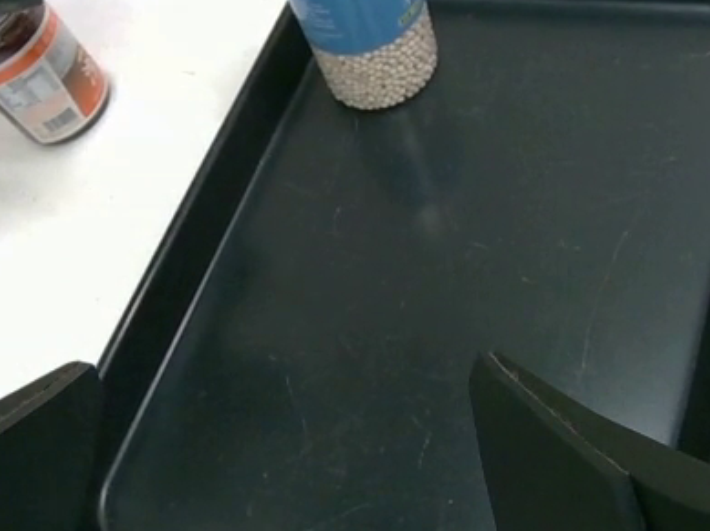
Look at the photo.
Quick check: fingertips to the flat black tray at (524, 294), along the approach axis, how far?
Close to 101 millimetres.
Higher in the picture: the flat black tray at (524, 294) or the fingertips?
In the picture, the flat black tray at (524, 294) appears higher than the fingertips.
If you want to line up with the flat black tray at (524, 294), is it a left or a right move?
Going by the photo, right.
